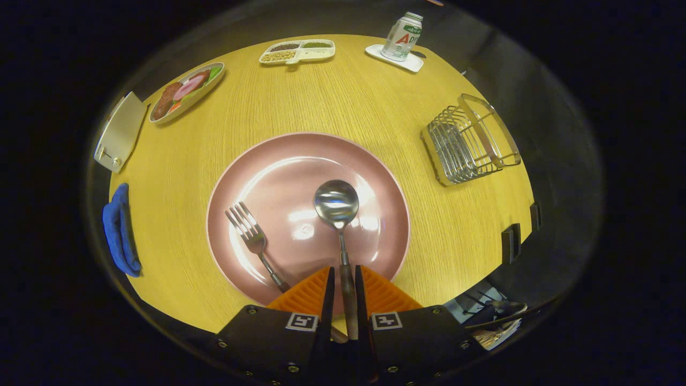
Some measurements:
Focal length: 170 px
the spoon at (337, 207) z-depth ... 6.6 in.
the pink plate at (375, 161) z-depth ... 6.7 in.
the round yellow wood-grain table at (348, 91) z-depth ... 8.8 in.
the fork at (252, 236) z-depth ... 5.9 in.
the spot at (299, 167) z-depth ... 6.8 in.
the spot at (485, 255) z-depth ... 7.7 in.
